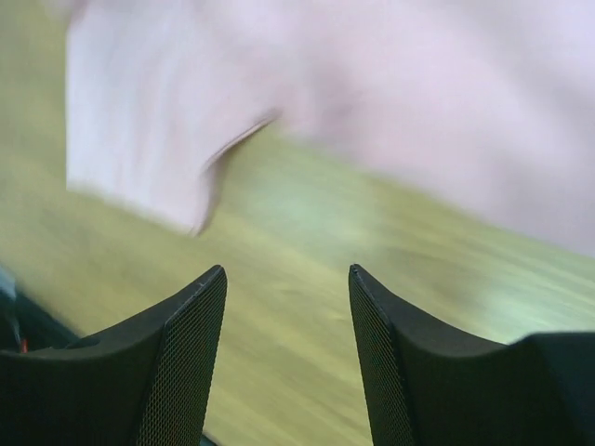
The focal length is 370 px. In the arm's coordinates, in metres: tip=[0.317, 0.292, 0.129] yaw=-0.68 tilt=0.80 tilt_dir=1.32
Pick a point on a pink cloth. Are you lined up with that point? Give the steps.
Pink cloth: pixel (461, 99)
Spot straight below the gripper: (355, 227)
Gap right in the picture ≈ 0.063 m
Gap up in the picture ≈ 0.081 m
Picture right, in the arm's axes = (cos(yaw), sin(yaw)) = (cos(-0.68), sin(-0.68)) = (0.778, -0.629)
Picture up, in the arm's axes = (-sin(yaw), cos(yaw)) = (0.629, 0.778)
Move = gap right · picture right + gap up · picture up = 0.063 · (0.778, -0.629) + 0.081 · (0.629, 0.778) = (0.100, 0.023) m
New position = tip + move = (0.317, 0.292) + (0.100, 0.023) = (0.417, 0.315) m
Distance to move = √(0.100² + 0.023²) = 0.103 m
Lined up (within 0.02 m)? 0.103 ≥ 0.02, so no
